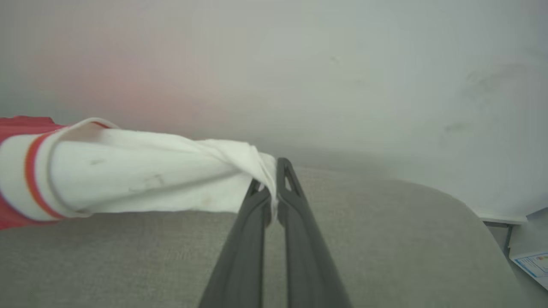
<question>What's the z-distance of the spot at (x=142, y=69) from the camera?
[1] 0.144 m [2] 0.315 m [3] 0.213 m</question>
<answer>[2] 0.315 m</answer>
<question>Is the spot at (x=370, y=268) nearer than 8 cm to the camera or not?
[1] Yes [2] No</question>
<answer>[2] No</answer>
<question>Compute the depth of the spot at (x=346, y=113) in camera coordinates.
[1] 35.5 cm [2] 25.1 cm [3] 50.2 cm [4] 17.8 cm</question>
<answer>[1] 35.5 cm</answer>
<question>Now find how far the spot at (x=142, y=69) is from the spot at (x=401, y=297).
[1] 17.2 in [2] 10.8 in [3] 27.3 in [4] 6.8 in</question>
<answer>[1] 17.2 in</answer>
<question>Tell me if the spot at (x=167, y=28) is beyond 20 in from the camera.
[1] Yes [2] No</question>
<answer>[2] No</answer>
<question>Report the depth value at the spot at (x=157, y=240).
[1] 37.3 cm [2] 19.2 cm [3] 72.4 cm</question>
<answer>[2] 19.2 cm</answer>
